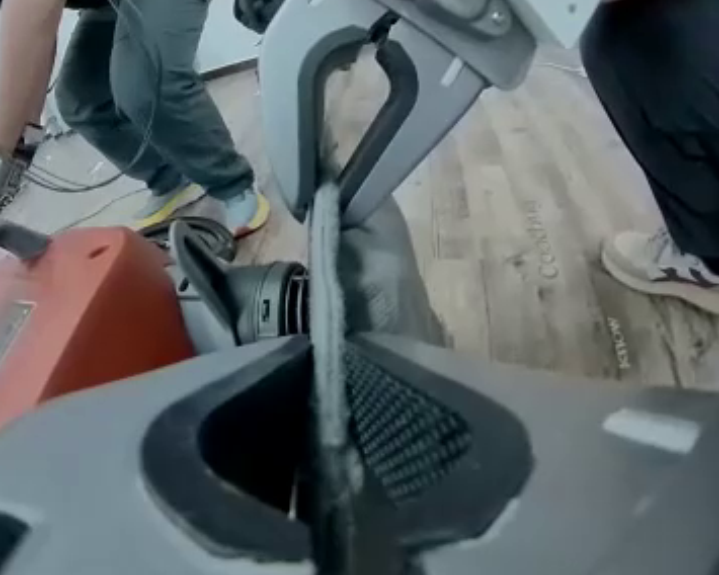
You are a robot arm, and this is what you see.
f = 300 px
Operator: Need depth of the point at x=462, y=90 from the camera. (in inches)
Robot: Close to 4.6 in.
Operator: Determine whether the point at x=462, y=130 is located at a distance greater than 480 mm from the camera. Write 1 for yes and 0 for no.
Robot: 1
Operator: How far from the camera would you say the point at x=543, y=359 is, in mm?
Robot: Around 506 mm.
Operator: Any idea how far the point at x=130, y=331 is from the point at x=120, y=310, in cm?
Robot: Approximately 1.0 cm.
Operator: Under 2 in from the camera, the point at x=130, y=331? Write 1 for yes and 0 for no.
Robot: 0
